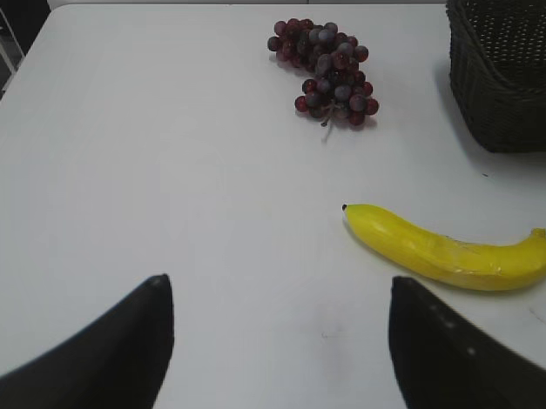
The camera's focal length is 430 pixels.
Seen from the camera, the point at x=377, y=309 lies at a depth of 14.3 inches.
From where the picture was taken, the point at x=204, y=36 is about 23.2 inches away.
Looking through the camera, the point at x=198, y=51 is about 22.3 inches away.
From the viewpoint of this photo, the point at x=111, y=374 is 3.2 inches away.
